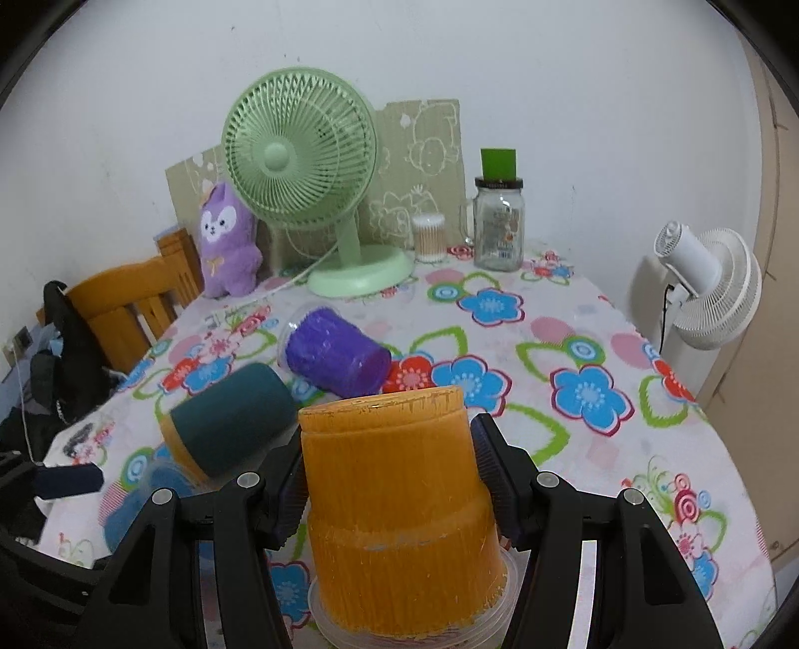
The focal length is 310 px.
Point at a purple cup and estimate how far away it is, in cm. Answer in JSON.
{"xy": [323, 348], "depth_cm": 24.4}
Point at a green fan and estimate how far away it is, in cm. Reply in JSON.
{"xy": [300, 136], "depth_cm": 26.4}
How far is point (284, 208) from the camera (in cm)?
33.7
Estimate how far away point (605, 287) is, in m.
0.61
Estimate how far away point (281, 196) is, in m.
0.32
